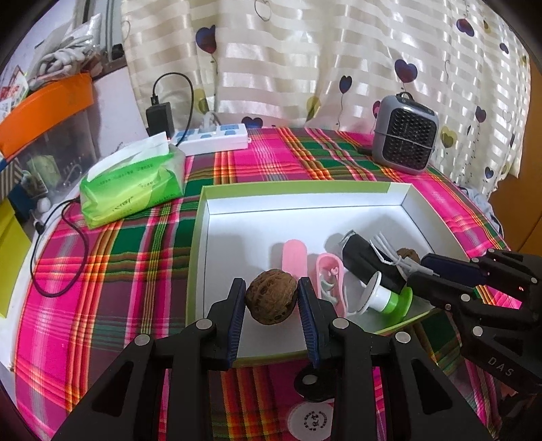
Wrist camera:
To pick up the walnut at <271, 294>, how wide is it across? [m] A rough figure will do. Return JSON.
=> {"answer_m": 0.03}
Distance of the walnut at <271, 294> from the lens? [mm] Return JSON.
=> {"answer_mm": 104}
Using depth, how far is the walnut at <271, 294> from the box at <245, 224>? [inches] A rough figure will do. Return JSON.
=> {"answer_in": 4}
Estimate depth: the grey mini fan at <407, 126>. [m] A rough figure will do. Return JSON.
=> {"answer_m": 0.26}
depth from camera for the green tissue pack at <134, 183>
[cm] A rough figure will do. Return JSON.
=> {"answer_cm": 20}
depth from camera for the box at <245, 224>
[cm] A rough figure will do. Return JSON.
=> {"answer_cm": 20}
